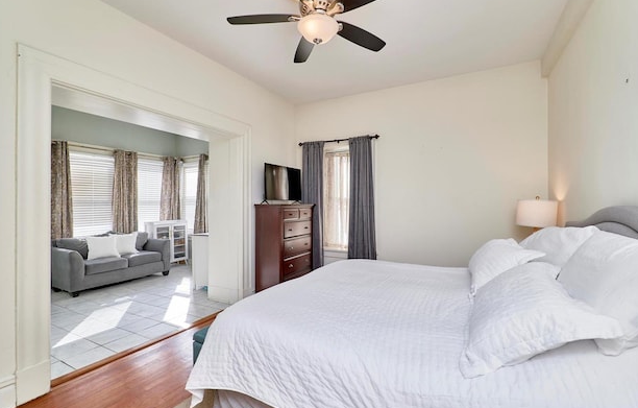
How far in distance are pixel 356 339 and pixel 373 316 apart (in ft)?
0.80

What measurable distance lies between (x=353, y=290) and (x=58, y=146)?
17.7 ft

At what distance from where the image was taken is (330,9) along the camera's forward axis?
75.3 inches

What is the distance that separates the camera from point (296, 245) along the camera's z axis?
3.90 m

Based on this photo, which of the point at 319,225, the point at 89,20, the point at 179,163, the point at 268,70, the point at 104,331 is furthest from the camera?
the point at 179,163

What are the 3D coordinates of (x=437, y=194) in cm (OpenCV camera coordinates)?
(148, -12, 366)

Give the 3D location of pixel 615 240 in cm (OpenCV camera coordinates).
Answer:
(123, 15, 122)

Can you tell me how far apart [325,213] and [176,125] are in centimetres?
229

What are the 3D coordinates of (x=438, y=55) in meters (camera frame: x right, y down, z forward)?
(1.26, -1.56, 3.08)

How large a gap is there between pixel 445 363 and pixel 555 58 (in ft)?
10.4

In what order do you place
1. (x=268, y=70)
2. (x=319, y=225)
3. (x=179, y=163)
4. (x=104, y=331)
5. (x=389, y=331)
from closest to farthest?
(x=389, y=331) → (x=104, y=331) → (x=268, y=70) → (x=319, y=225) → (x=179, y=163)

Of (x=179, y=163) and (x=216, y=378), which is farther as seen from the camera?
(x=179, y=163)

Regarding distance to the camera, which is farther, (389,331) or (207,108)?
(207,108)

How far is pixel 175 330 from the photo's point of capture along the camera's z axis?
2.87m

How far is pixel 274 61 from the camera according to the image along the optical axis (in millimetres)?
3211

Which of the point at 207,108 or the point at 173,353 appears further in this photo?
the point at 207,108

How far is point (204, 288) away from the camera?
4.25 metres

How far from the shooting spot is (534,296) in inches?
42.8

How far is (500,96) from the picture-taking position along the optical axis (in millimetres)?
3335

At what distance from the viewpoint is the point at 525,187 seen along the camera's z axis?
323 centimetres

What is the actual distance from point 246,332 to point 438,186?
3.03 meters

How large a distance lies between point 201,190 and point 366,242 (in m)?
3.85

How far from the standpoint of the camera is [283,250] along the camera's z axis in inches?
142
